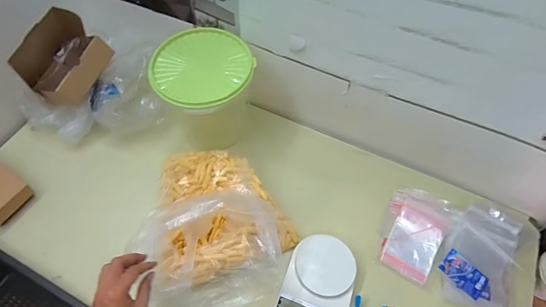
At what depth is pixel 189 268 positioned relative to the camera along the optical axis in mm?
581

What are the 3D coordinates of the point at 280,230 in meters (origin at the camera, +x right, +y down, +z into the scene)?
(0.014, 0.158, 0.648)

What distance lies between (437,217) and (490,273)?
0.137 meters

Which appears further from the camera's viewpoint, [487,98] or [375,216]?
[375,216]

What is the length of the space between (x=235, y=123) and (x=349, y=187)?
0.306m

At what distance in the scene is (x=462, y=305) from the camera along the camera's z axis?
609mm

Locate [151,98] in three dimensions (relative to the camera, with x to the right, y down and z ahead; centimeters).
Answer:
(-29.8, -13.1, 78.5)

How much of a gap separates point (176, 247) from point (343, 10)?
0.543 metres

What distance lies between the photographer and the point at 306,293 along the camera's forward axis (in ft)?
1.983

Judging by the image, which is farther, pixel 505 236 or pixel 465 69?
pixel 505 236

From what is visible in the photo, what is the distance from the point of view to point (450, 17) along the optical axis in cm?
50.4

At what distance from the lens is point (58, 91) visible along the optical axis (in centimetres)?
71.2

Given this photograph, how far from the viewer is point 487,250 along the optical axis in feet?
2.170

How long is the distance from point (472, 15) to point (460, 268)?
0.449 meters

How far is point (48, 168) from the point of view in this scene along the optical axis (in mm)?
752

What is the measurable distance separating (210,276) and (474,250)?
0.529 meters

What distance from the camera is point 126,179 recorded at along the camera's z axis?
2.685 feet

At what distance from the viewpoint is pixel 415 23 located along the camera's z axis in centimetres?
53.1

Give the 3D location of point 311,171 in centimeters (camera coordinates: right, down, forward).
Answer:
(8.7, 4.5, 76.6)

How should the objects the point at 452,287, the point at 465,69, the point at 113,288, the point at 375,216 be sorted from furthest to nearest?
the point at 375,216 > the point at 452,287 > the point at 465,69 > the point at 113,288

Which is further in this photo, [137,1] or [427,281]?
[137,1]

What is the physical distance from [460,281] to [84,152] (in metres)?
0.885

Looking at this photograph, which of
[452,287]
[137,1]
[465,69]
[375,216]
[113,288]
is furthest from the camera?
[137,1]
